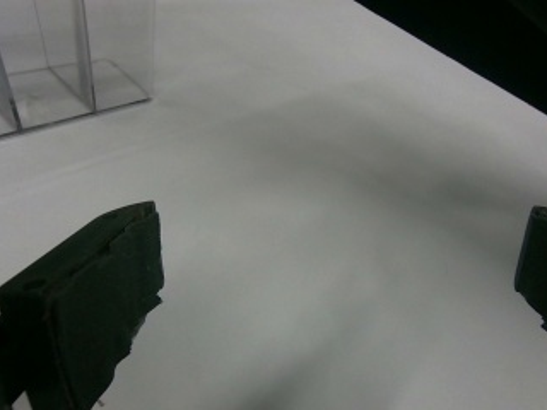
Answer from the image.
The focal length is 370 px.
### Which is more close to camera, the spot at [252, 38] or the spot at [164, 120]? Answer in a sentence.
I'd say the spot at [164, 120].

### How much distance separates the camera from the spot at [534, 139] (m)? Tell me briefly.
Depth: 0.383 m.

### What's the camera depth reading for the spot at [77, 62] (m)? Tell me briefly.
Looks like 0.214 m.

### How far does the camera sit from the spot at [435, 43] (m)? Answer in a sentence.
I'd say 0.578 m.

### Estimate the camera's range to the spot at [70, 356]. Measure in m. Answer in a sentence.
It's roughly 0.061 m from the lens.

